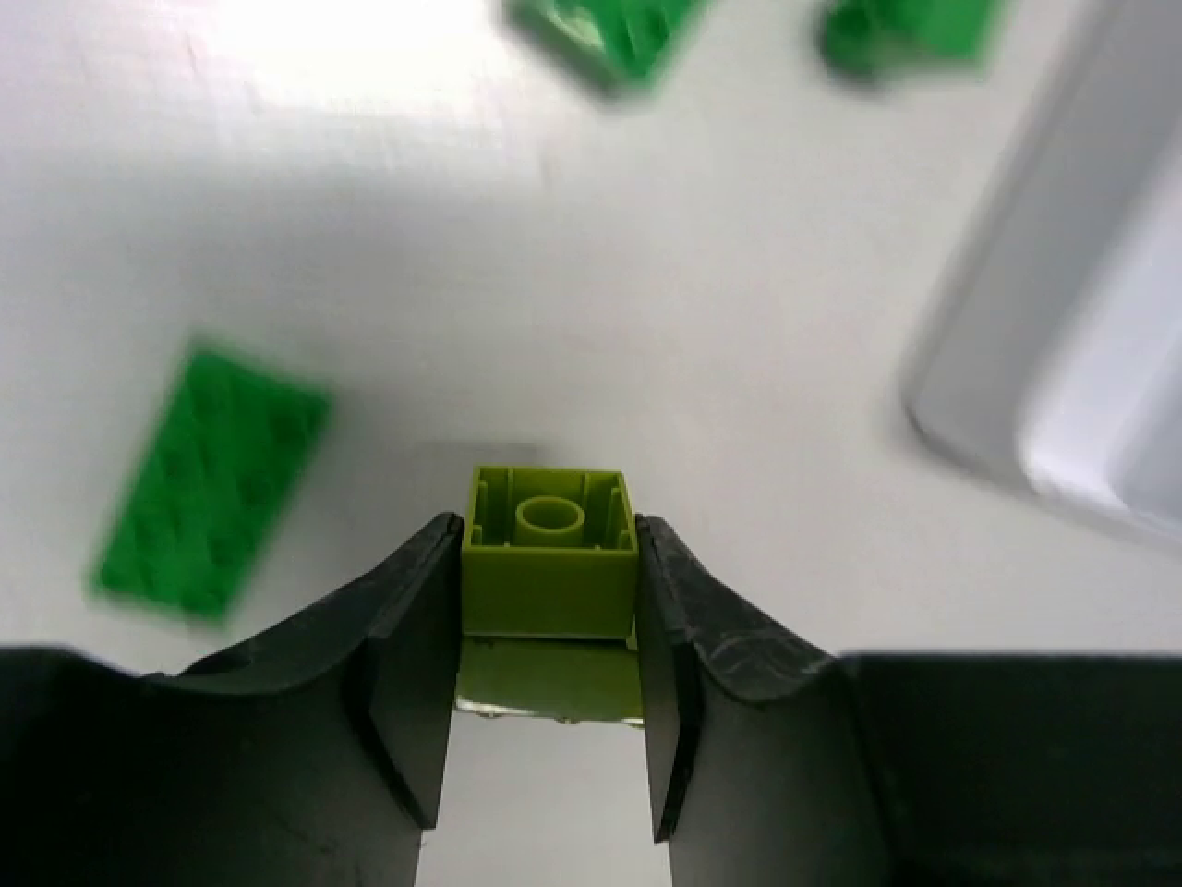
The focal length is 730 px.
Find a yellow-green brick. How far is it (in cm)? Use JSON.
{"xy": [547, 577], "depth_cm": 12.9}
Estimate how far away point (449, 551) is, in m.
0.125
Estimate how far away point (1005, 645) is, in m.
0.258
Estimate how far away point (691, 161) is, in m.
0.165
